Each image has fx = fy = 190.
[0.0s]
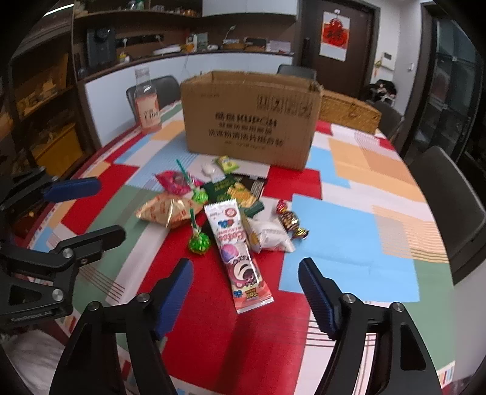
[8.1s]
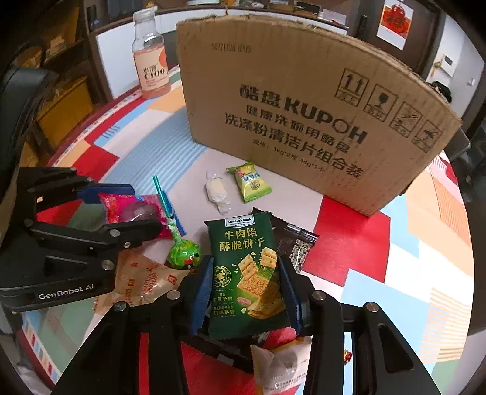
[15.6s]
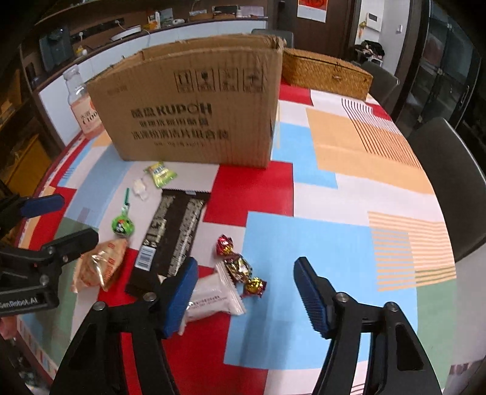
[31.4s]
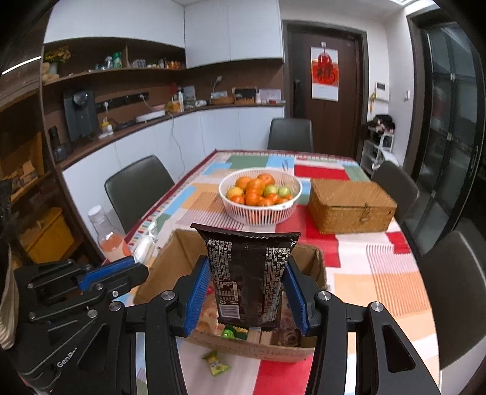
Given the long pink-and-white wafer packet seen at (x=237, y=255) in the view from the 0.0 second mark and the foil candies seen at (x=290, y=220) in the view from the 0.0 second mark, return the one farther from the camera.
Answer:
the foil candies
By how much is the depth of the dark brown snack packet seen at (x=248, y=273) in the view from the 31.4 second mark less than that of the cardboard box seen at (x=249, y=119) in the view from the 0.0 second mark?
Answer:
6.6 inches
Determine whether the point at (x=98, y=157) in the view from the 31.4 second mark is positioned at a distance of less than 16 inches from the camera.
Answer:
no
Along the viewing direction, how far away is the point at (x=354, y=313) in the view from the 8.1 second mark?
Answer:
roughly 2.6 inches
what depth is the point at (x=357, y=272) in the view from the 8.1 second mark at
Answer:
roughly 5.8 inches
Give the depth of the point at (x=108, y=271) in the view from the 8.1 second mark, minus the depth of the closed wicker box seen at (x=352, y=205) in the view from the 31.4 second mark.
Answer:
-13.9 inches
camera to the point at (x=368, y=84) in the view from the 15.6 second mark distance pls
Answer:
roughly 14.2 inches
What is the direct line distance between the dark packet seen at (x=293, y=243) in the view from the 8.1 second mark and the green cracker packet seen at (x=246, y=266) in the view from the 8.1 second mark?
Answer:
roughly 2.0 inches
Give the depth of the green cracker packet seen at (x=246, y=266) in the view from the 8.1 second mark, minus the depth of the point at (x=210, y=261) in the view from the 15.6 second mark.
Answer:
-2.4 inches
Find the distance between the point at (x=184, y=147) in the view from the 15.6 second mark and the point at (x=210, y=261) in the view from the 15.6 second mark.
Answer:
roughly 5.5 inches
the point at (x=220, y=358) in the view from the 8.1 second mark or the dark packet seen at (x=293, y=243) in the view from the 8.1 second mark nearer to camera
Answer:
the point at (x=220, y=358) in the view from the 8.1 second mark
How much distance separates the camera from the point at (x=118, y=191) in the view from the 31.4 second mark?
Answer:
roughly 27.8 inches
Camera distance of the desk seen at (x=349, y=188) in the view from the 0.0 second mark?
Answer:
roughly 12.0 inches
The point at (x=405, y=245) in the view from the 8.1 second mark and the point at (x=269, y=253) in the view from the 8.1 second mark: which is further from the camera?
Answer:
the point at (x=405, y=245) in the view from the 8.1 second mark
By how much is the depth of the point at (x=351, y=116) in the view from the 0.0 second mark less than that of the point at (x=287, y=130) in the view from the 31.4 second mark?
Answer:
39.1 inches
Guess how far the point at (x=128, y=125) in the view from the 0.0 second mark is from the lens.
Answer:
roughly 37.1 inches
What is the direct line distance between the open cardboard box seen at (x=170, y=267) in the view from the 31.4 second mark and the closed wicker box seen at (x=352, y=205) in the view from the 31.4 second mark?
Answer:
roughly 17.1 inches
